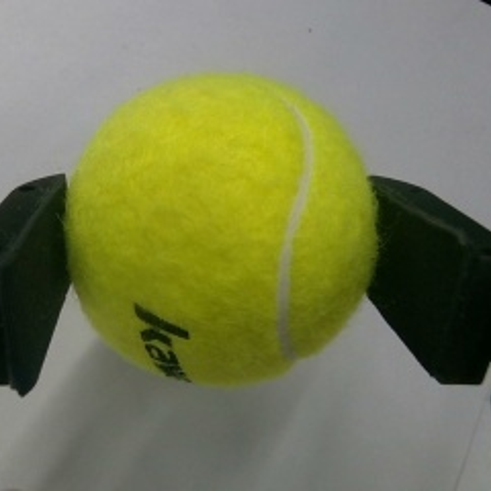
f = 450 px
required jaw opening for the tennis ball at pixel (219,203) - 6.5cm
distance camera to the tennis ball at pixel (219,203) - 7.8cm
